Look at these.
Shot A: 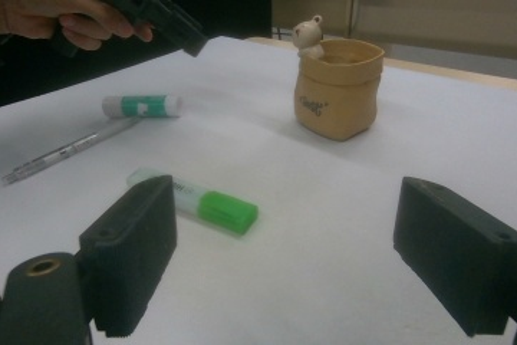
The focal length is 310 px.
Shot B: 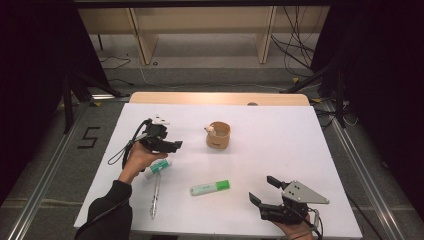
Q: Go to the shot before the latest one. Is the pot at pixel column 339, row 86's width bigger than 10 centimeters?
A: nope
